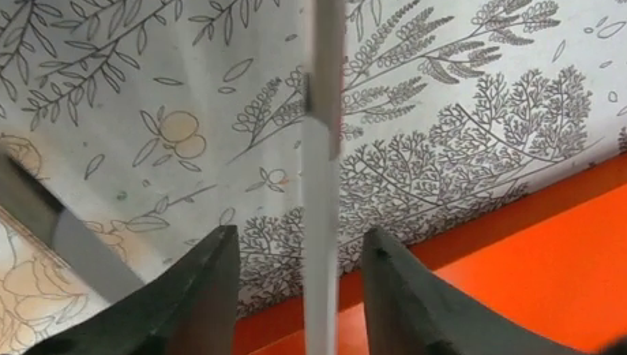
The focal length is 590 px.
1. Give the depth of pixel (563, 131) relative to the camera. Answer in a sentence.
From the viewpoint of this photo, pixel (563, 131) is 0.223 metres away.
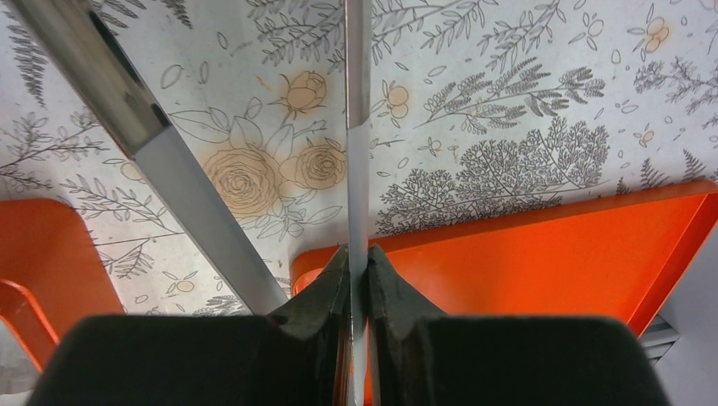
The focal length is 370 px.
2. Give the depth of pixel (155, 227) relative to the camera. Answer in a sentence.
From the viewpoint of this photo, pixel (155, 227) is 0.187 metres away.
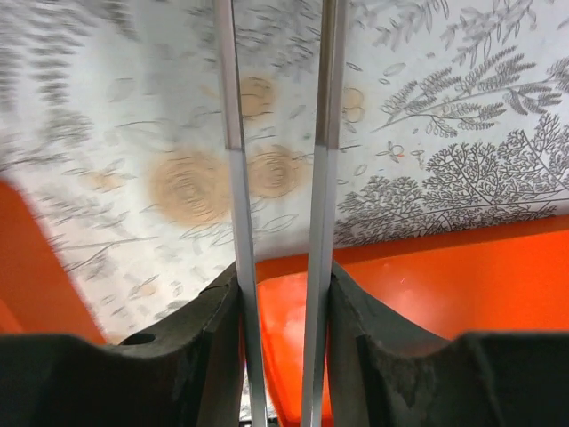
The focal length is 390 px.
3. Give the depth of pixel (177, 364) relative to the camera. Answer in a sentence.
From the viewpoint of this photo, pixel (177, 364) is 0.052 metres away.
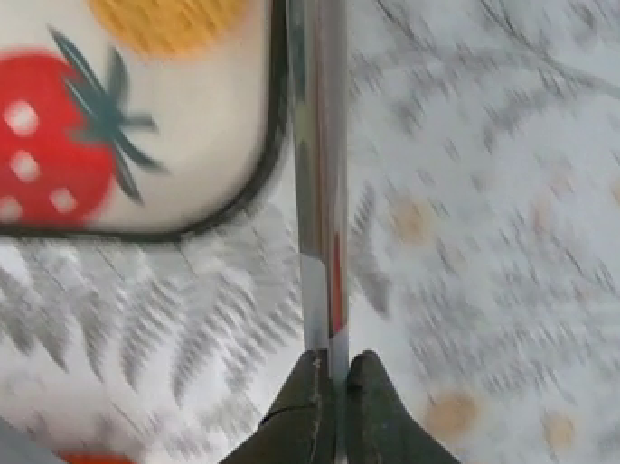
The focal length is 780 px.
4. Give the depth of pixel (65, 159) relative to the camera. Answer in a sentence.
From the viewpoint of this photo, pixel (65, 159) is 0.264 metres away.
